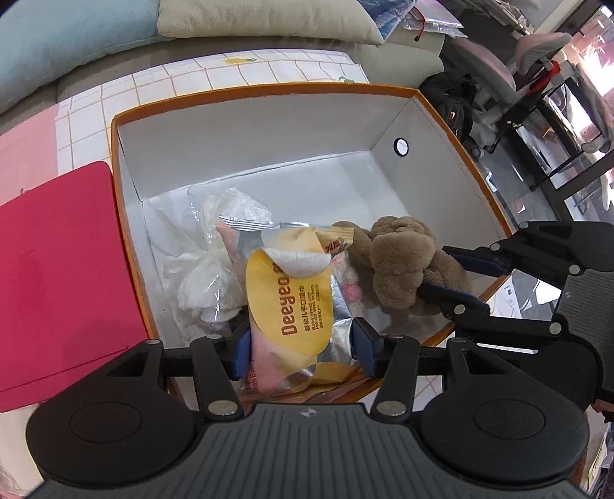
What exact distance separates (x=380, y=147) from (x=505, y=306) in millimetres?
302

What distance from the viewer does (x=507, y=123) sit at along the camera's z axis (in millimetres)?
1079

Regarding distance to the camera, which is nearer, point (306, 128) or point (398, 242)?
point (398, 242)

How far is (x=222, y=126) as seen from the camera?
0.201 m

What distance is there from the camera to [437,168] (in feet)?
0.920

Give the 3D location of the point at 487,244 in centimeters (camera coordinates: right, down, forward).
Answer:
(18.1, -1.4, 25.2)

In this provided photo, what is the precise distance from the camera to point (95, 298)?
0.104m

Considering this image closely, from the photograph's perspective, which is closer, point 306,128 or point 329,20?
point 306,128

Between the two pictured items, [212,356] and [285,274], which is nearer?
[212,356]

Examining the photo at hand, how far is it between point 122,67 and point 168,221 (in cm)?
31.8

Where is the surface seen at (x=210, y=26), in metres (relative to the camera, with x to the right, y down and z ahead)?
(-0.148, -0.345, 0.305)

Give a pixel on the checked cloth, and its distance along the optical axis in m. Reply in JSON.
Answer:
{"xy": [191, 77], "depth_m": 0.306}

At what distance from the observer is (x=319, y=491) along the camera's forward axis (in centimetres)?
3.7

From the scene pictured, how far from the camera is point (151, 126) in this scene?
16.1 cm

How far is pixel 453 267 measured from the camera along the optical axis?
7.17 inches

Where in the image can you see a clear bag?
(207, 268)

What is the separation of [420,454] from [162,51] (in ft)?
1.732

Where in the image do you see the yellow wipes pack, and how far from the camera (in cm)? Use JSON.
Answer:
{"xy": [291, 295], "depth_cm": 13.2}

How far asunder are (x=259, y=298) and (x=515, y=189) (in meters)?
1.705

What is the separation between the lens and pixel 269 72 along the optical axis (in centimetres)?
35.3
